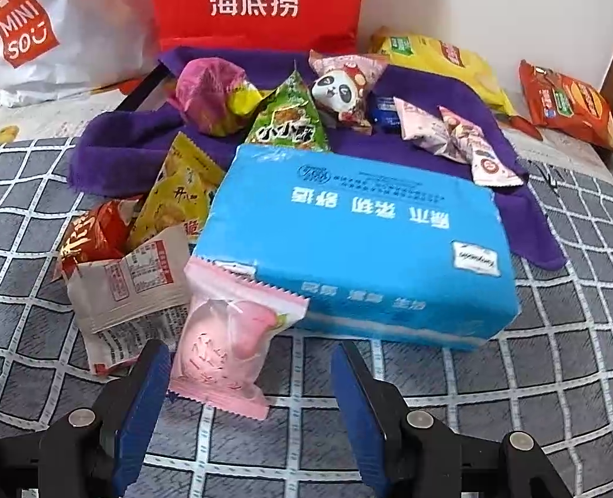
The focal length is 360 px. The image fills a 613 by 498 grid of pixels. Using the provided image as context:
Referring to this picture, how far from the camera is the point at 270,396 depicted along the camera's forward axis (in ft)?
0.554

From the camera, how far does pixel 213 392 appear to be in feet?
0.518

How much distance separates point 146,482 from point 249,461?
1.98 inches

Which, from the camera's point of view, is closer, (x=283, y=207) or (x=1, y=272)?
(x=283, y=207)

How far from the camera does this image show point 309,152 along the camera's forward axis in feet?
0.642

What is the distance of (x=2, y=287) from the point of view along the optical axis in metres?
0.183

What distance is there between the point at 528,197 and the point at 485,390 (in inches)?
5.40

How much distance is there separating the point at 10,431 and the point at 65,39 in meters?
0.389

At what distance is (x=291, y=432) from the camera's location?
0.158 meters

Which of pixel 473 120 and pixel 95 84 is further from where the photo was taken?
pixel 95 84

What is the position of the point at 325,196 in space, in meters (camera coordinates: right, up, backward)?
(0.009, 0.025, -0.173)

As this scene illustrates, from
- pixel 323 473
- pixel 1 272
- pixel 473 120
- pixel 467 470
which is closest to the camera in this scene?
pixel 467 470

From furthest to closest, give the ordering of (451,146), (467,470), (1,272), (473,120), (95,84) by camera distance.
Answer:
(95,84), (473,120), (451,146), (1,272), (467,470)

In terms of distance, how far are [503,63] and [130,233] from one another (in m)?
0.548

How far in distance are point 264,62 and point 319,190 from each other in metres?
0.253

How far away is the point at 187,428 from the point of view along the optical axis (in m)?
0.153

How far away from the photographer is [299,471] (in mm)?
147

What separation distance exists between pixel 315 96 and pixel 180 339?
0.757 ft

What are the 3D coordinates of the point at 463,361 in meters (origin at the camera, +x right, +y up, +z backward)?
(0.092, -0.063, -0.189)

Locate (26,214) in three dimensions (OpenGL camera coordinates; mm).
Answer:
(-218, 29, -222)

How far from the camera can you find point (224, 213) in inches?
6.48

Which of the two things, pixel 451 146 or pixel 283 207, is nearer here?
pixel 283 207

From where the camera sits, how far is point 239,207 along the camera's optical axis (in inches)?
6.56
